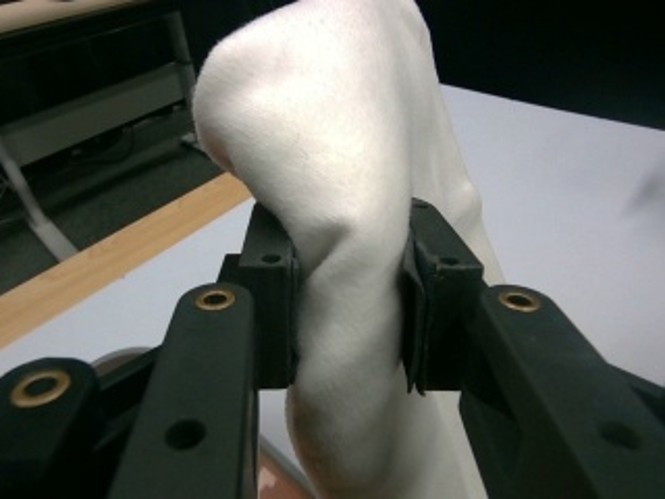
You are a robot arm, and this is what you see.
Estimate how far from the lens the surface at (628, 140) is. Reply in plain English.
The surface at (628, 140) lies at roughly 0.604m from the camera.
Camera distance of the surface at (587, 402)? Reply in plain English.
From the viewpoint of this photo, the surface at (587, 402) is 0.055m away.
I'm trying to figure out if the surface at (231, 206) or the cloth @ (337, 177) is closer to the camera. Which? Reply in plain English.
Of the surface at (231, 206) and the cloth @ (337, 177), the lower depth value goes to the cloth @ (337, 177).
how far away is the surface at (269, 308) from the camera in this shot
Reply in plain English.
The depth at the surface at (269, 308) is 0.082m.
